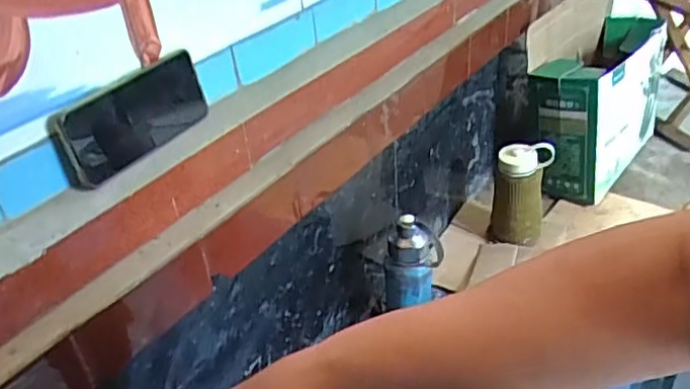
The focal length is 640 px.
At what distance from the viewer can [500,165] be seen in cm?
108.2

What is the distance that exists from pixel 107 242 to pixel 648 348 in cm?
44.0

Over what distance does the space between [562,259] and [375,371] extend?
0.403ft

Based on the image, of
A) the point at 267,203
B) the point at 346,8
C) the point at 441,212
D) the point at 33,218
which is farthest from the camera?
the point at 441,212

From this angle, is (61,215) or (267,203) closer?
(61,215)

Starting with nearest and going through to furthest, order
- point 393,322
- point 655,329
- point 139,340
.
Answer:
1. point 655,329
2. point 393,322
3. point 139,340

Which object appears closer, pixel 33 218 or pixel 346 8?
pixel 33 218

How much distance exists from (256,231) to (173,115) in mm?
493

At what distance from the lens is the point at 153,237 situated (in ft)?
2.023

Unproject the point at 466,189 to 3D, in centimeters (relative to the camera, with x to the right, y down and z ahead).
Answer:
(24.3, -0.9, 128.4)

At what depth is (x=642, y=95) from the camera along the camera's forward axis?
50.58 inches

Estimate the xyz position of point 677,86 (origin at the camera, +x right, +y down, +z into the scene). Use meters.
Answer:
(0.811, -0.263, 1.573)

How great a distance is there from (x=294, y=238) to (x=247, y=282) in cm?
8.3

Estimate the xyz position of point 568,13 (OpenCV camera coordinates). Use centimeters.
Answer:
(45.6, -36.9, 131.6)

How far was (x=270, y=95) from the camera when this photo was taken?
73.8 cm

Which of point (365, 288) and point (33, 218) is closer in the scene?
point (33, 218)

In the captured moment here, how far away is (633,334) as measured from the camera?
34.2cm

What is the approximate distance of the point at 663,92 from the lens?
60.35 inches

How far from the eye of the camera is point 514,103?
134.7cm

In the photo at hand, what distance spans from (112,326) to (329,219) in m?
0.309

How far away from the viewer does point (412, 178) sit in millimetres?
1056

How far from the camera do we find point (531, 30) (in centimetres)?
117.9

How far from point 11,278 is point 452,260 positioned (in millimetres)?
801
